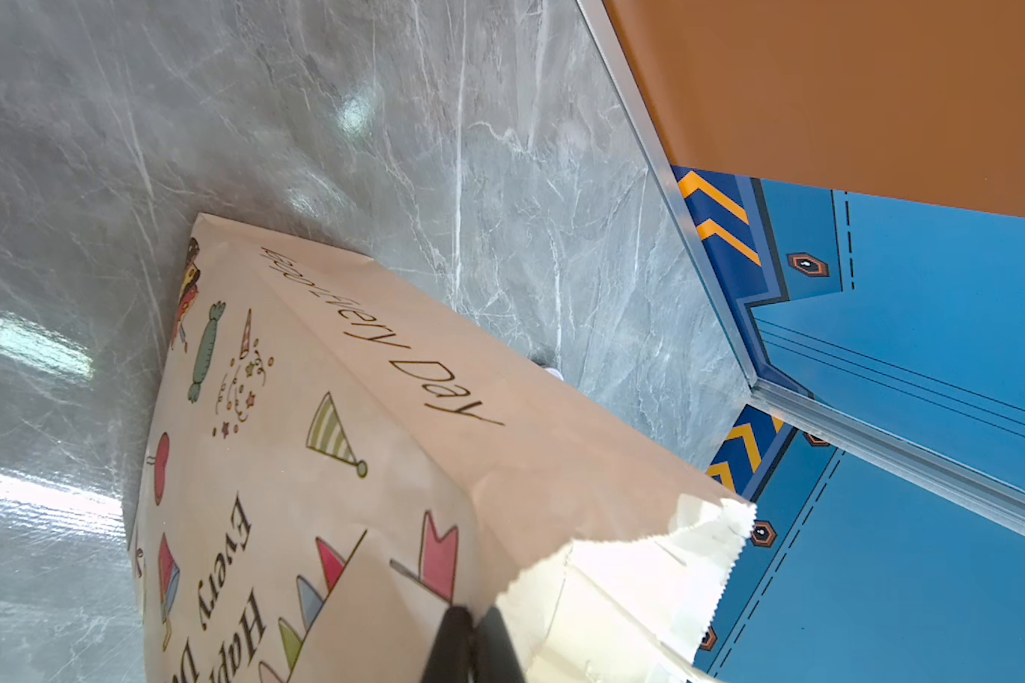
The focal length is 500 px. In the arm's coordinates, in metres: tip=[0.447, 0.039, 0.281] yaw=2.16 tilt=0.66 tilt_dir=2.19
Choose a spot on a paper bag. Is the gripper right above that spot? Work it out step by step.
Paper bag: at (379, 473)
Spot straight below the gripper: (201, 290)
Error right in the image ≈ -0.001 m
Error up in the image ≈ 0.014 m (as if seen from straight overhead; perspective puts the point's pixel below the landing spot)
Image right, in the arm's axes = (cos(yaw), sin(yaw)) = (cos(2.16), sin(2.16)) = (-0.556, 0.831)
Image up, in the arm's axes = (-sin(yaw), cos(yaw)) = (-0.831, -0.556)
Move = error right × image right + error up × image up = -0.001 × (-0.556, 0.831) + 0.014 × (-0.831, -0.556) = (-0.011, -0.009) m
Target = tip + move = (0.447, 0.039) + (-0.011, -0.009) = (0.436, 0.030) m
Distance to move = √((-0.011)² + (-0.009)²) = 0.014 m
Lined up (within 0.02 m)? 0.014 < 0.02, so yes
